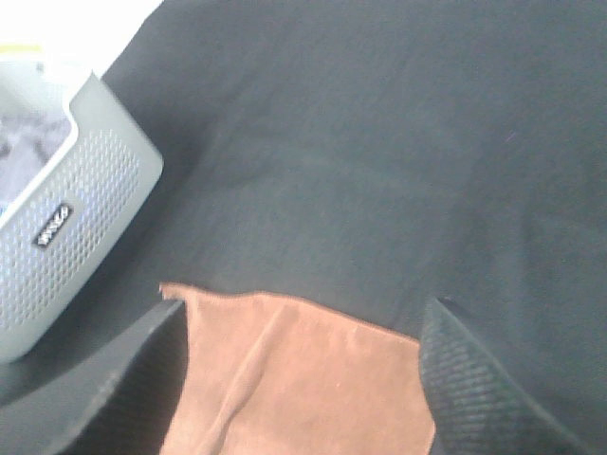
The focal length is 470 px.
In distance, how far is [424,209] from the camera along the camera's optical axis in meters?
0.509

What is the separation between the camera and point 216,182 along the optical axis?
1.978ft

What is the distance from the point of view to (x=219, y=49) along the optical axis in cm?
73.7

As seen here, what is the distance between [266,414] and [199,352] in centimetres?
9.6

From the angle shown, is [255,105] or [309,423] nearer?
[309,423]

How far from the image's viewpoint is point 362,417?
0.425 metres

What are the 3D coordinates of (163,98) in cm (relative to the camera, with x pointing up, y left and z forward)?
(16.9, 21.0, 71.3)

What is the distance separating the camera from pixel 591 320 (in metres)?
0.415

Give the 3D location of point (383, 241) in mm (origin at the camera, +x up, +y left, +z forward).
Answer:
(-32, -85, 503)

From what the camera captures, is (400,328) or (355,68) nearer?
(400,328)

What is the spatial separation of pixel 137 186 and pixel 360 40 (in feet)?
1.181

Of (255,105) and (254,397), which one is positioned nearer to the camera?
(254,397)

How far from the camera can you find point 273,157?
59.6 cm

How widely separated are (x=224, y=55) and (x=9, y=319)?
458mm

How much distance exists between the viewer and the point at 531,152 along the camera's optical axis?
0.512 meters

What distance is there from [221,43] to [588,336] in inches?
24.46

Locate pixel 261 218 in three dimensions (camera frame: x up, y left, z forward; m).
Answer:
(-0.009, 0.050, 0.558)

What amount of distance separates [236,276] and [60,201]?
0.639 ft

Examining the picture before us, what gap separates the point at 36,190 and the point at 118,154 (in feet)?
0.343

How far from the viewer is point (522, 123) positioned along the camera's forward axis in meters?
0.532

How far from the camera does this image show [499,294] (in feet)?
1.462
